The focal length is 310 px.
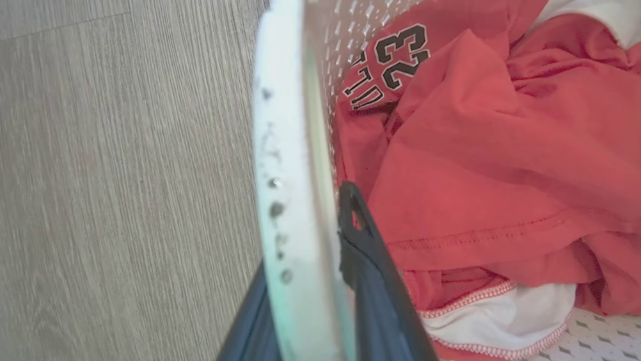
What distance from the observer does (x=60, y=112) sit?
242mm

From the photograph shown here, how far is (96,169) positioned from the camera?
24.4cm

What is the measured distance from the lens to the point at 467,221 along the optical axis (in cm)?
15.0

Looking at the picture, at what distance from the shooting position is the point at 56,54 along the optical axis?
9.44 inches

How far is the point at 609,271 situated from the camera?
16.0cm

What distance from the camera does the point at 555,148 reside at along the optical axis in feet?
0.418

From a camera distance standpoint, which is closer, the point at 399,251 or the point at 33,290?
the point at 399,251

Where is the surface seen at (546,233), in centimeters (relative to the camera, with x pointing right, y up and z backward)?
(10.9, -2.6, -14.6)

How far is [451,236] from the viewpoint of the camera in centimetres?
15.1

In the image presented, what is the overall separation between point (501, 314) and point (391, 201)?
0.088 m

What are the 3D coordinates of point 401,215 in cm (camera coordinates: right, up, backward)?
(3.9, -1.7, -15.3)

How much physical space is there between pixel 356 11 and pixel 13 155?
283 millimetres

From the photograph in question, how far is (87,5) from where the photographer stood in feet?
0.779

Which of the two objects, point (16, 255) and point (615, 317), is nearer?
point (615, 317)

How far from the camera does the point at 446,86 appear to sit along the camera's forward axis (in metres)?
0.130

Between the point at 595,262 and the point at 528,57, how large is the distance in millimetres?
124

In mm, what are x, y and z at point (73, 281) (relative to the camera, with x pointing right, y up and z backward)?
(-192, -78, -253)

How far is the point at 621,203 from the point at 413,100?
106 millimetres

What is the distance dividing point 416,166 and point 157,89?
20.5 centimetres

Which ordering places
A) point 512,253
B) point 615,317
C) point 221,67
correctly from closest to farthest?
point 512,253 → point 615,317 → point 221,67

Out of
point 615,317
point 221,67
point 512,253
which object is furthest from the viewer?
point 221,67

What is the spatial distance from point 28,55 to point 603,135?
399 mm
